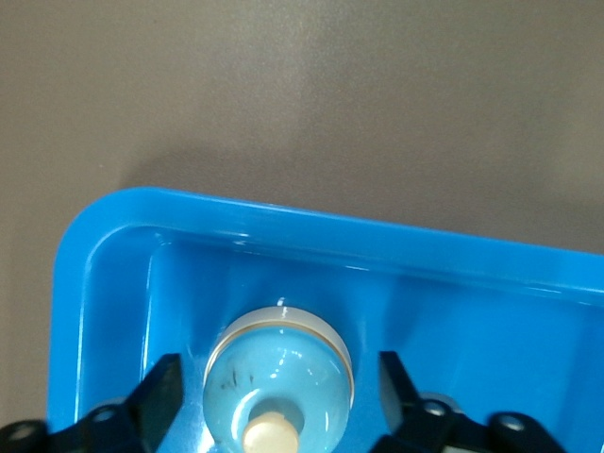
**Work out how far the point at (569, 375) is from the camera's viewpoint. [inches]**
That's 6.5 inches.

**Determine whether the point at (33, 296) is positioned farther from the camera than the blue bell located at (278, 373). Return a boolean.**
true

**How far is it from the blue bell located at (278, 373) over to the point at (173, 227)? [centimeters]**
Estimated: 6.3 centimeters.

